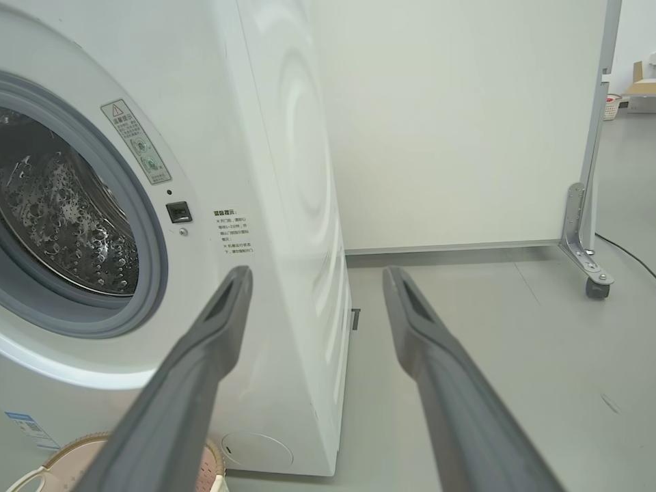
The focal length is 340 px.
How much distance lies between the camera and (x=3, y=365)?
436 mm

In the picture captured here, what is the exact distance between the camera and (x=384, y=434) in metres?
0.556

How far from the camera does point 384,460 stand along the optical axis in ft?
1.690

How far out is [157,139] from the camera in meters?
0.287

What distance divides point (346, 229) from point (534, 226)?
19.02 inches

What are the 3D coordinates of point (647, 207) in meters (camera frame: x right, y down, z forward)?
(1.063, -0.128, 1.167)

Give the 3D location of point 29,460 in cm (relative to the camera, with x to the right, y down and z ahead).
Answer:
(-57.3, 41.2, 55.3)

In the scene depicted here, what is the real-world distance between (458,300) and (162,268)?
72.2 centimetres

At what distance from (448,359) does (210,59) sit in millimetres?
264

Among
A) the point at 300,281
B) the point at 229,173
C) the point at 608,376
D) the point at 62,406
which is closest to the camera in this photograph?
the point at 229,173

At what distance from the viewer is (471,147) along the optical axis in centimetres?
83.6

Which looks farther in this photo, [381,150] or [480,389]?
[381,150]

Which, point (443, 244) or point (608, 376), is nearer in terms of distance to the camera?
point (608, 376)

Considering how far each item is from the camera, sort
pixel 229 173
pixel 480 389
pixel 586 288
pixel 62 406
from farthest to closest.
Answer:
pixel 586 288
pixel 62 406
pixel 229 173
pixel 480 389

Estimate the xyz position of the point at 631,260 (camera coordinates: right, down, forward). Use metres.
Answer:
(0.786, 0.039, 0.902)

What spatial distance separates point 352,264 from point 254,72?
2.721 feet

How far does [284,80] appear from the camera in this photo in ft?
1.246

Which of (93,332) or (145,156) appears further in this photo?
(93,332)

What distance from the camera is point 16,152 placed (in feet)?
1.407

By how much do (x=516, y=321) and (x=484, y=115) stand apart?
469 mm

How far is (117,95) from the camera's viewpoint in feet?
0.899

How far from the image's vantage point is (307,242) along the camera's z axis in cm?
43.3

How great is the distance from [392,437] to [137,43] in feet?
2.029
